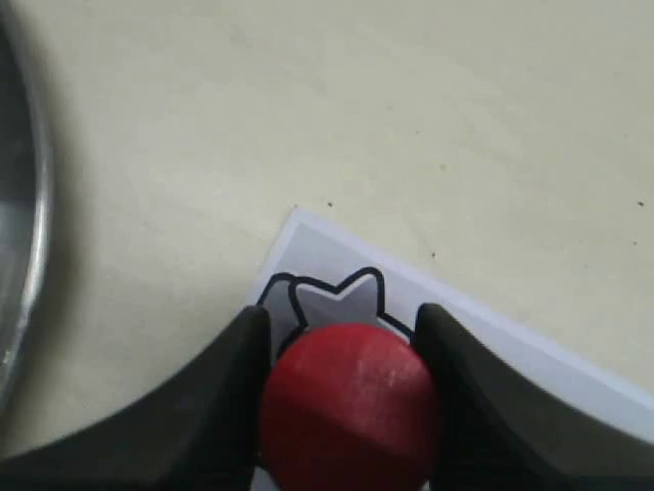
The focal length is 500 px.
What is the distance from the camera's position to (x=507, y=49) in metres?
0.174

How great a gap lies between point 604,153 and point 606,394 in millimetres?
77

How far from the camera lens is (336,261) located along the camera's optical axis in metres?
0.153

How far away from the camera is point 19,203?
140 millimetres

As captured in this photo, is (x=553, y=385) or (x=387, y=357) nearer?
(x=387, y=357)

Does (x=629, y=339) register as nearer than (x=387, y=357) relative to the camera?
No

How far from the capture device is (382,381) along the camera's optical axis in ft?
0.311

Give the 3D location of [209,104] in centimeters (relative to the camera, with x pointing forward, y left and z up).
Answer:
(16.1, 3.7, 3.8)

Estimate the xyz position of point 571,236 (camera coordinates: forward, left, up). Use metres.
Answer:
(0.162, -0.078, -0.004)

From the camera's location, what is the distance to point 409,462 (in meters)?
0.091

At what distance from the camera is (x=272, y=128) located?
0.527 feet

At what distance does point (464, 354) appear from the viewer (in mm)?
90

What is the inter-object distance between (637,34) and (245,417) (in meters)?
0.184

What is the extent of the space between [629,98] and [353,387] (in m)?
0.147

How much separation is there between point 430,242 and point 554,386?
5.5 cm

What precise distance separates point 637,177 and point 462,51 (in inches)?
2.80

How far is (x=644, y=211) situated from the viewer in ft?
0.544

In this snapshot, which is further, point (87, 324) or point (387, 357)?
point (87, 324)

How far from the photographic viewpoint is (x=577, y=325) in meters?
0.156

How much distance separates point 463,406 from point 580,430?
1.9cm

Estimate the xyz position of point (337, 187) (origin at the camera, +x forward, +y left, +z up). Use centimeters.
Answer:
(15.8, -0.4, 1.2)
